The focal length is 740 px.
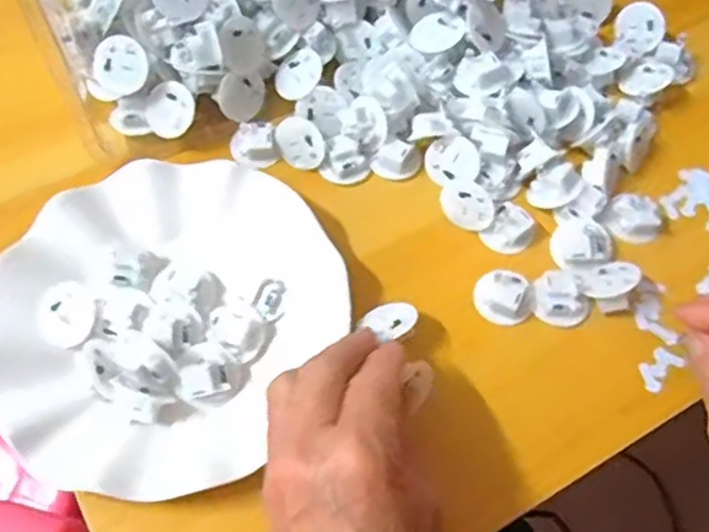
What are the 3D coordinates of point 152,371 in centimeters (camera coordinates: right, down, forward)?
(-9.8, 5.1, 36.2)

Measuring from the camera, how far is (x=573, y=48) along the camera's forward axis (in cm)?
47.8

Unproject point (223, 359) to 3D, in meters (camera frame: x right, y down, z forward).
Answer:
(-0.067, 0.047, 0.378)

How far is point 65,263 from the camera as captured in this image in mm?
404

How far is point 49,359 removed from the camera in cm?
37.5

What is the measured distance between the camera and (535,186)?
0.437 m

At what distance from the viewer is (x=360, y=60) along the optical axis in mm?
470

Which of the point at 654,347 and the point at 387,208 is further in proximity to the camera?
the point at 387,208

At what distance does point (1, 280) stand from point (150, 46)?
160 millimetres

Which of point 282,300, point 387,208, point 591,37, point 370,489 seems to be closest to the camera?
point 370,489

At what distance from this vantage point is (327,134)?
45.7 centimetres

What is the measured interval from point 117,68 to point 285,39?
101mm

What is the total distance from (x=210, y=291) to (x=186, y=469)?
98 millimetres

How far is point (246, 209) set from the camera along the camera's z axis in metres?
0.424

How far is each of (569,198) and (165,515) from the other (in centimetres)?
27.9

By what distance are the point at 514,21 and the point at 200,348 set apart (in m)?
0.275

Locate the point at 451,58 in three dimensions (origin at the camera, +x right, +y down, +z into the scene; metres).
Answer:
(0.059, -0.125, 0.449)

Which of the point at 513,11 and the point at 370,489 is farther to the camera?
the point at 513,11

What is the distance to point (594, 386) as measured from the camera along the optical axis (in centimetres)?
41.3

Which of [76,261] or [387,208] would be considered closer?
[76,261]

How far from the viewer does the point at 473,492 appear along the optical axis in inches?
14.48

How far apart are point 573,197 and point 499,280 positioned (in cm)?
7.7

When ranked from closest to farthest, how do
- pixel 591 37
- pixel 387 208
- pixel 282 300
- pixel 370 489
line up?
1. pixel 370 489
2. pixel 282 300
3. pixel 387 208
4. pixel 591 37
